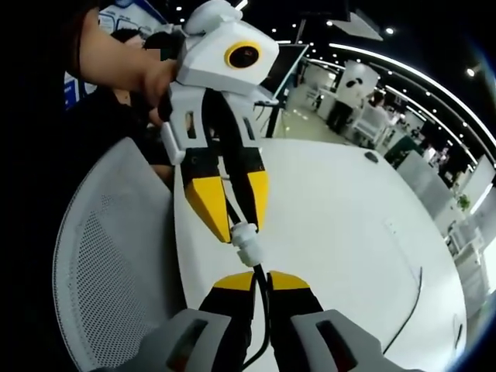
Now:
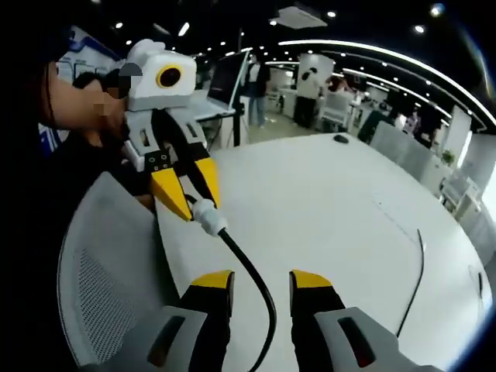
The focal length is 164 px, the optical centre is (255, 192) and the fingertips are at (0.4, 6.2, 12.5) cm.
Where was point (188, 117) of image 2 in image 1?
[247, 110]
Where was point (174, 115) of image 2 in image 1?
[232, 102]
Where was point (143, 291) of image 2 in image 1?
[145, 275]
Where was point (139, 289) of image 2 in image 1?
[142, 270]
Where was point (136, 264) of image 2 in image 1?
[142, 245]
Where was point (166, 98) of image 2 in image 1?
[228, 80]
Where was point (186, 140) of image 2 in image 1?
[241, 142]
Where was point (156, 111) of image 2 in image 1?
[211, 91]
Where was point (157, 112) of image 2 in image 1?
[211, 93]
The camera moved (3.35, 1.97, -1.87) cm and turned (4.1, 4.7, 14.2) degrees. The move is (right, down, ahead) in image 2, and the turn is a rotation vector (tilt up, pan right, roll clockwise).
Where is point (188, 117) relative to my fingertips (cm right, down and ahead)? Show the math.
Match in image 1: (247, 110)
Lens distortion: too large to triangulate
Depth by eye ≈ 16.6 cm
Right of the camera ≈ -7.8 cm
Down from the camera ≈ -8.8 cm
From the fingertips = (right, down, depth) - fingertips = (-7.8, -8.8, 16.6) - (0.4, 6.2, 12.5) = (-8.2, -15.0, 4.1) cm
Between the fingers? no
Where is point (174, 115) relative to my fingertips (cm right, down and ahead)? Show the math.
Match in image 1: (232, 102)
Lens distortion: too large to triangulate
Depth by eye ≈ 15.5 cm
Right of the camera ≈ -9.1 cm
Down from the camera ≈ -8.8 cm
From the fingertips = (right, down, depth) - fingertips = (-9.1, -8.8, 15.5) - (0.4, 6.2, 12.5) = (-9.5, -15.0, 3.0) cm
Between the fingers? no
